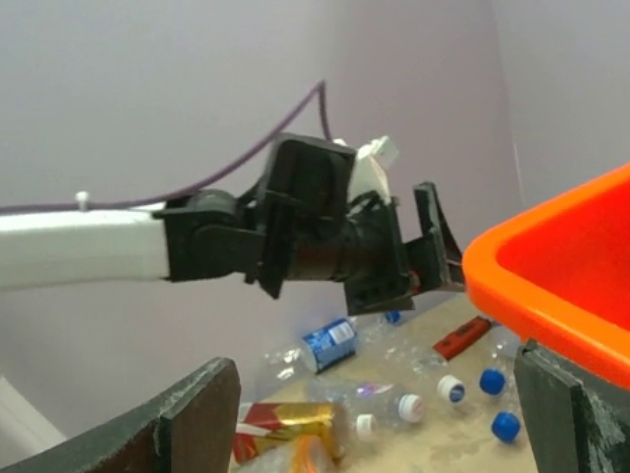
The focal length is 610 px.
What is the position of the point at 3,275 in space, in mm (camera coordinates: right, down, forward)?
(-218, 27, 451)

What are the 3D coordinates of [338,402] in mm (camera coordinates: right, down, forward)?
(28, 187, 700)

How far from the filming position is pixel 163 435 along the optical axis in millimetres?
105

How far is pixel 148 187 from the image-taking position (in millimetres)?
715

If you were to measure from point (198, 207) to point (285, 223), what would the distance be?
0.065 meters

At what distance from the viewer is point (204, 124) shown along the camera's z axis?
28.11 inches

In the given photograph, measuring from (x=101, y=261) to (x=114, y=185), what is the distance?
26.7 centimetres

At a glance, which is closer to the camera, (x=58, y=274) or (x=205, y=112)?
(x=58, y=274)

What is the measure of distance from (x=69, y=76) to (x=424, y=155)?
0.449 meters

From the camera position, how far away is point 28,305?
69.3cm

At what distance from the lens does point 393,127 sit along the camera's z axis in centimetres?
80.3

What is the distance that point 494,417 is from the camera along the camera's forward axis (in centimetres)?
62.2

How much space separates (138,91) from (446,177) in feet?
1.398

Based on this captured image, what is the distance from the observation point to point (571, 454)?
97mm

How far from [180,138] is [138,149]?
0.156 ft

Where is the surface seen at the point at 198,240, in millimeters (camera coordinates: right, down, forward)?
(-84, 3, 457)

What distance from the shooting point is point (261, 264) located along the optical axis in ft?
1.523

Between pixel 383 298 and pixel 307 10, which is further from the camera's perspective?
pixel 307 10

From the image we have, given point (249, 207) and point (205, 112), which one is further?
point (205, 112)

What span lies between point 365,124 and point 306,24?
0.483ft

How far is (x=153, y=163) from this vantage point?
27.87 inches
